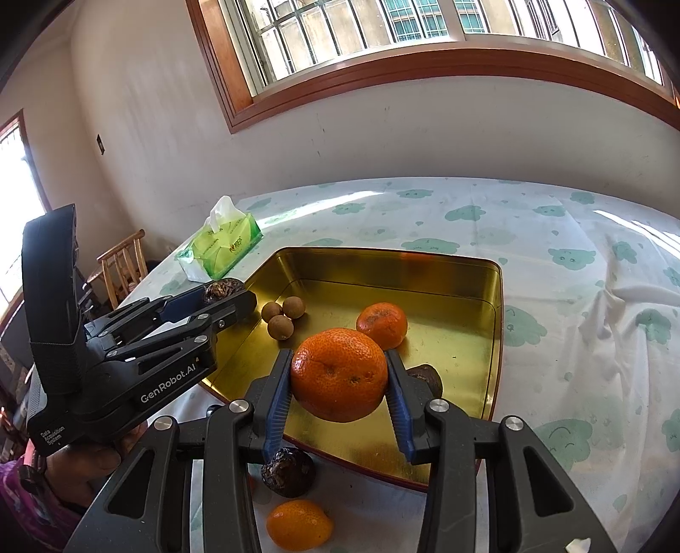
**Suppose the small dark round fruit at (435,381) got nudged directly away from the dark wrinkled fruit at (216,290). Would it move to the left or right in the image?**
right

**Would it be a mistake to say the dark wrinkled fruit at (216,290) is farther from the camera than the large orange at (338,367)?**
no

**Suppose a sound pulse were emitted from the camera. Which would it hit sooner, the dark wrinkled fruit at (216,290) or the large orange at (338,367)?**
the large orange

**A cursor meant for the dark wrinkled fruit at (216,290) was placed on the small orange fruit at (383,321) by mistake. Which direction, as seen in this photo, corrects it: left or right?**
left

